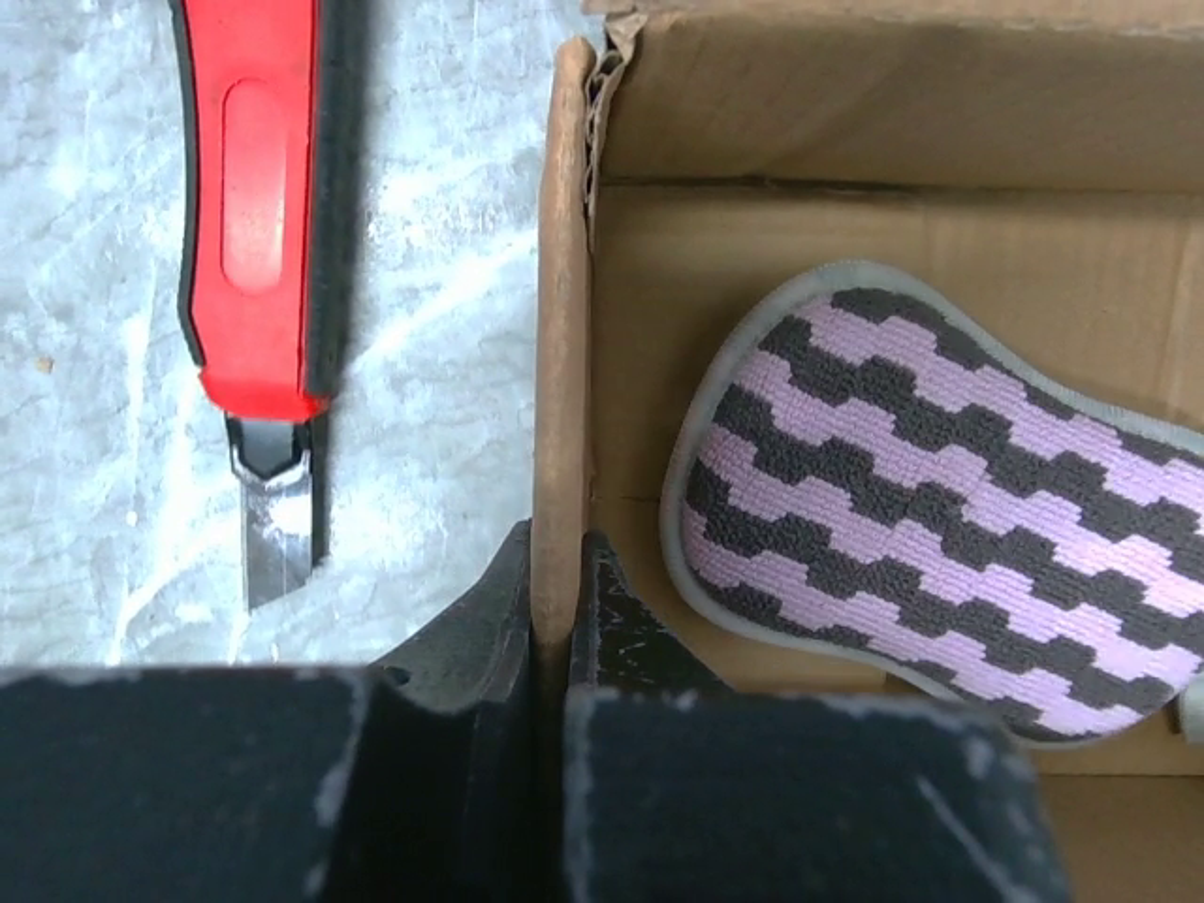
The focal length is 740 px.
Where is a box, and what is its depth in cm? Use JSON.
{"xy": [1005, 149], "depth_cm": 14.7}
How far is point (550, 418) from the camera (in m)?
0.101
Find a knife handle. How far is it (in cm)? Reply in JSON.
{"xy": [249, 55], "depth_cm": 14.9}
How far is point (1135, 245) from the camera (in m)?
0.178
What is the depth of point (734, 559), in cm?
16.6
